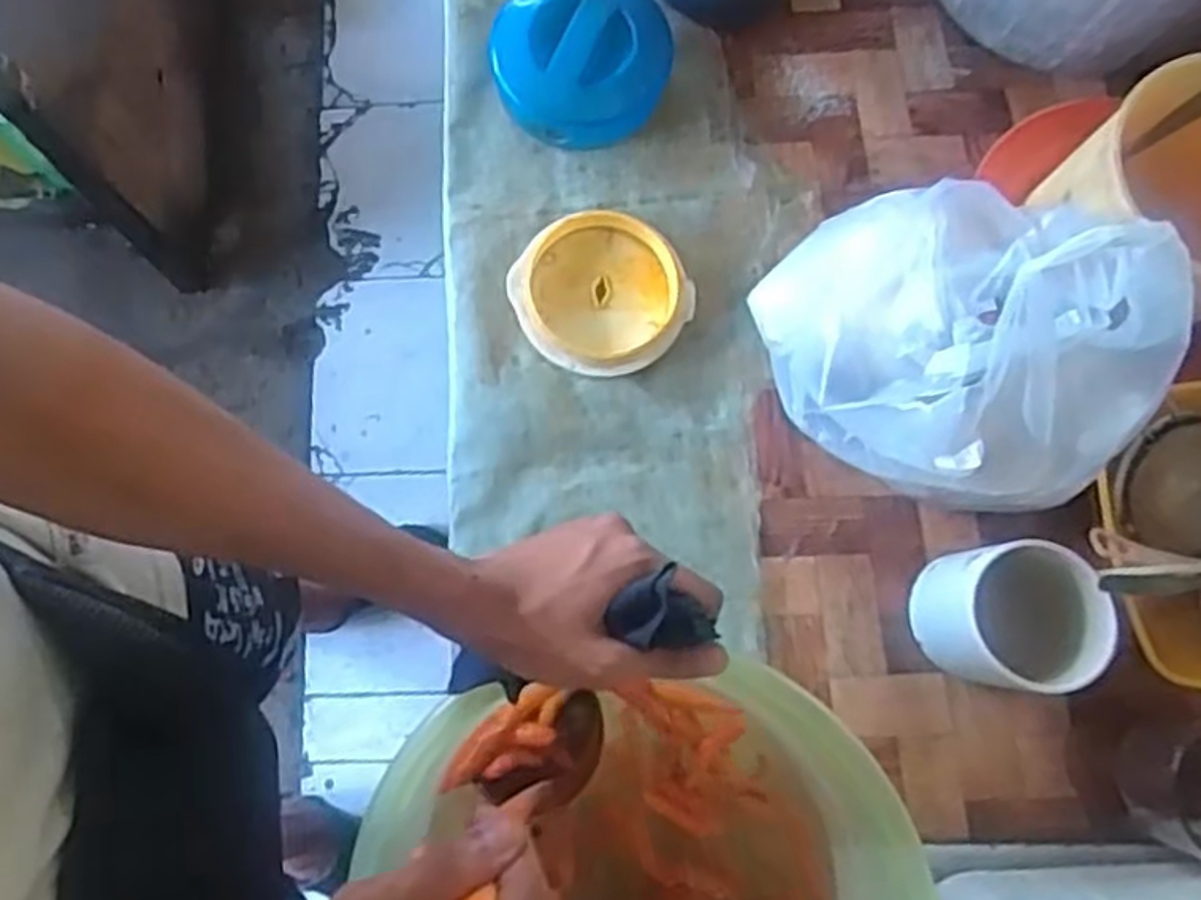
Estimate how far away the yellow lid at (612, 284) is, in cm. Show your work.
Edges: (506, 293), (696, 293)
Physical size: about 13.4 cm
Size in pixels = 696 - 506 = 190 px
Focal length: about 1030 px
Depth = focal length * physical size / size in pixels = 1030 * 13.4 / 190 = 72.6 cm
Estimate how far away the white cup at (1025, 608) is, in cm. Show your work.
Edges: (908, 617), (1118, 617)
Physical size: about 12.5 cm
Size in pixels = 1118 - 908 = 210 px
Depth = focal length * physical size / size in pixels = 1030 * 12.5 / 210 = 61.3 cm
